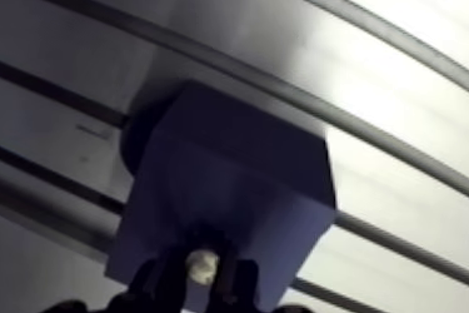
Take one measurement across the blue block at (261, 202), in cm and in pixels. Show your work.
Physical span ≈ 7.8 cm
Endpoints: (133, 177), (334, 217)
Span in pixels = √((334 − 133)² + (217 − 177)²) = 205 px
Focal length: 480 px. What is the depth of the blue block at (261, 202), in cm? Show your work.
Distance from the camera = focal length × physical span ÷ span in pixels = 480 × 7.8 ÷ 205 = 18.3 cm
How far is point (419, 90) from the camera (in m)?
0.227
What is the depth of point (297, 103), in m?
0.238
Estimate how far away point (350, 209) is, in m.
0.259
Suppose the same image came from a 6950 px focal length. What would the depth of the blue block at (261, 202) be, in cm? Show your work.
Distance from the camera = focal length × physical span ÷ span in pixels = 6950 × 7.8 ÷ 205 = 264.4 cm
